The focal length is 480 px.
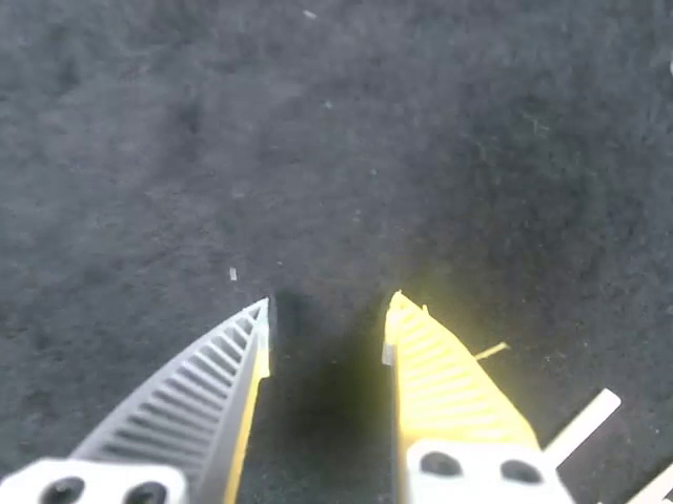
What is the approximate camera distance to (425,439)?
0.079 m

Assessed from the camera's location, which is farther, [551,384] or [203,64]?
[551,384]

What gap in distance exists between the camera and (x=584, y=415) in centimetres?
14.5

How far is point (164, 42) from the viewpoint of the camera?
0.347 ft

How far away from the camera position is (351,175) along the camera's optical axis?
0.118 meters

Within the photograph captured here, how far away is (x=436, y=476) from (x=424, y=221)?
6.5 cm

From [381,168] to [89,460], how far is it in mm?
85

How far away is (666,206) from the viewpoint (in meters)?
0.128

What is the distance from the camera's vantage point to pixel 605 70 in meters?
0.117

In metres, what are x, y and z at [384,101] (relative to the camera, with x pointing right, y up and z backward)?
(0.014, 0.034, -0.114)

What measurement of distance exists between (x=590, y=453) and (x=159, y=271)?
14.0 cm

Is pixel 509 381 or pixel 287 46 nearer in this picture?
pixel 287 46

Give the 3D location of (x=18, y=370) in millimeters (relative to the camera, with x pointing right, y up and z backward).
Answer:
(-79, -32, -124)

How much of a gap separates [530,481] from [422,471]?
0.68 inches

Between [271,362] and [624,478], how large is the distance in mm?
122

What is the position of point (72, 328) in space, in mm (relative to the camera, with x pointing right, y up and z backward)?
(-64, -21, -122)

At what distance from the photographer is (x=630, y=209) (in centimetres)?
12.8

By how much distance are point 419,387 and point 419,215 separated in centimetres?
4.6

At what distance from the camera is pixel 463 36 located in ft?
0.366

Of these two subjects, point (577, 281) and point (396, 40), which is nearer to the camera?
point (396, 40)

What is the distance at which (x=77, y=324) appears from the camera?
0.122m
